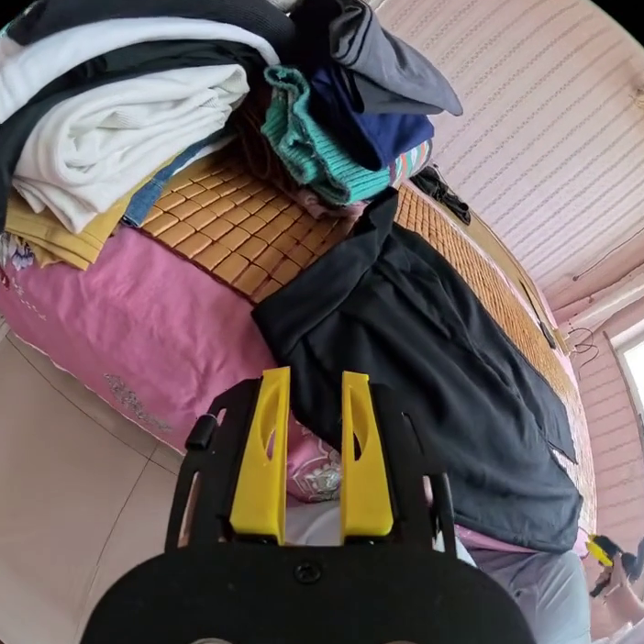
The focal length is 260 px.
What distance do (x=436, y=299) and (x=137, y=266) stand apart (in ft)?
1.325

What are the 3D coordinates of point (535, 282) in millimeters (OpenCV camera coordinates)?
(2052, -480, 2019)

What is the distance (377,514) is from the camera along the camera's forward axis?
55 millimetres

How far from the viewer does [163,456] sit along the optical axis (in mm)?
570

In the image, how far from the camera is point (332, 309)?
0.924 feet

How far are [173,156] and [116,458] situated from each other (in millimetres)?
721

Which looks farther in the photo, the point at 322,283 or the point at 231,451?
the point at 322,283

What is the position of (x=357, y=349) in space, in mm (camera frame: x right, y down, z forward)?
(37, 29, 269)

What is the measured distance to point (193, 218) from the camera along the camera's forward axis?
0.962 ft

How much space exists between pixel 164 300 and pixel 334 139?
11.53 inches

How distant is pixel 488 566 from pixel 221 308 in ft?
3.015

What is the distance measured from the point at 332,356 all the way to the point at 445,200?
1314 mm

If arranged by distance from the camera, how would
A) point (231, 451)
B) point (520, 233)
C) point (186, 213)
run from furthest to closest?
point (520, 233), point (186, 213), point (231, 451)

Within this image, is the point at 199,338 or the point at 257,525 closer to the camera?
the point at 257,525

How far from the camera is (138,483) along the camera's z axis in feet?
1.610

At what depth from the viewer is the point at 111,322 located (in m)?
0.200

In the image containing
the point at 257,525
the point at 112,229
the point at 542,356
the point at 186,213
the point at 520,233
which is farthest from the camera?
the point at 520,233

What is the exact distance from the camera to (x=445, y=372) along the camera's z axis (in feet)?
1.020

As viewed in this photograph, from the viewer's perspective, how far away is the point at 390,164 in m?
0.355

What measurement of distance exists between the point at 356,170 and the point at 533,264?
2.535 m

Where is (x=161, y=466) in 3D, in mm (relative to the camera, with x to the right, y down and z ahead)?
(-448, 380, 552)

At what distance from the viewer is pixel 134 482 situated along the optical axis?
1.600 ft

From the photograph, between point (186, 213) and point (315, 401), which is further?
point (186, 213)
